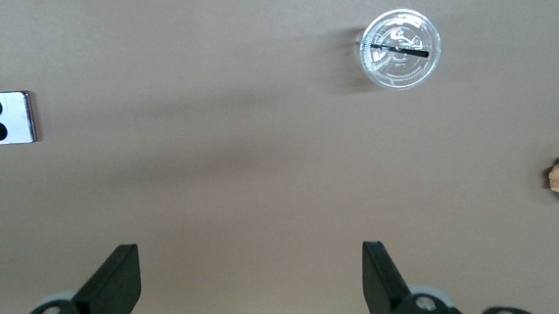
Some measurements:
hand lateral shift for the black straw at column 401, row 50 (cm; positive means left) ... -16.4
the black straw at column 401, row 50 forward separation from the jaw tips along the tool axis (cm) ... 30.2
